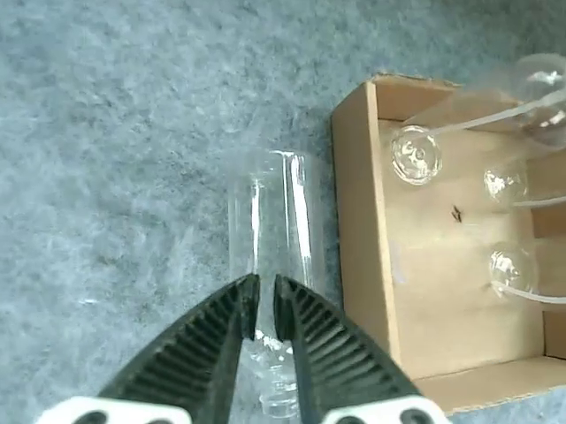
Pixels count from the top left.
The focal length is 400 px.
the cardboard box at <354, 222> z distance from camera	19.6 centimetres
the spot at pixel <404, 77> z distance from camera	19.6 centimetres
the spot at pixel <60, 55> z distance from camera	17.7 centimetres
the spot at pixel <77, 283> z distance from camera	16.7 centimetres
the spot at pixel <340, 356> z distance from camera	8.9 centimetres
the spot at pixel <516, 392> z distance from camera	19.5 centimetres
